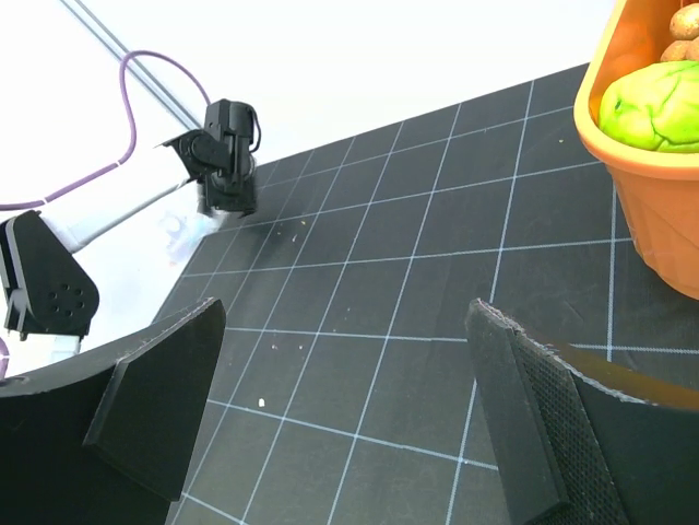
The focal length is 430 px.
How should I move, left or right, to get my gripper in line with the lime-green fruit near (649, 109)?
right

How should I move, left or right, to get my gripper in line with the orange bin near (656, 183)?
right

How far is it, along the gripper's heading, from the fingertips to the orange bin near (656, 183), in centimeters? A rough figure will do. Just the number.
10

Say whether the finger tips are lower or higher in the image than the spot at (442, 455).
Higher

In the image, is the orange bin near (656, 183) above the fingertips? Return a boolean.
True

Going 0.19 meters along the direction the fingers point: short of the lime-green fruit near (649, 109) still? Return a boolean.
False

